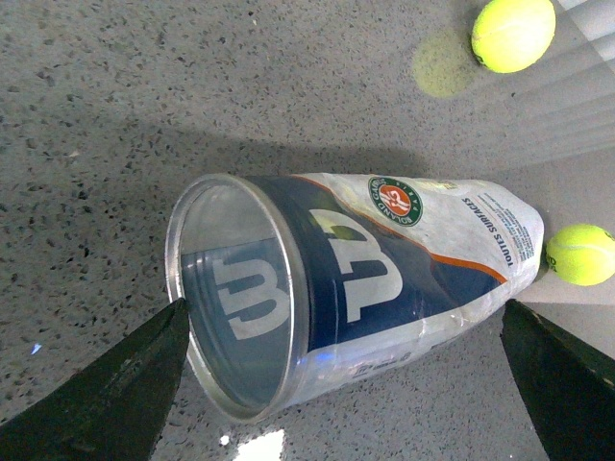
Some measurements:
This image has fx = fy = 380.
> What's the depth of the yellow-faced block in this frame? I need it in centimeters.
not visible
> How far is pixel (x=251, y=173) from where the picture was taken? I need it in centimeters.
17 centimeters
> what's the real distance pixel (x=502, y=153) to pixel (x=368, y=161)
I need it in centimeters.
22 centimeters
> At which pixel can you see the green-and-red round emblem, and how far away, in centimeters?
(x=394, y=201), 17 centimeters
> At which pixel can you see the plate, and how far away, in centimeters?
not in this picture
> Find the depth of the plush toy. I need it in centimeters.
no plush toy in view
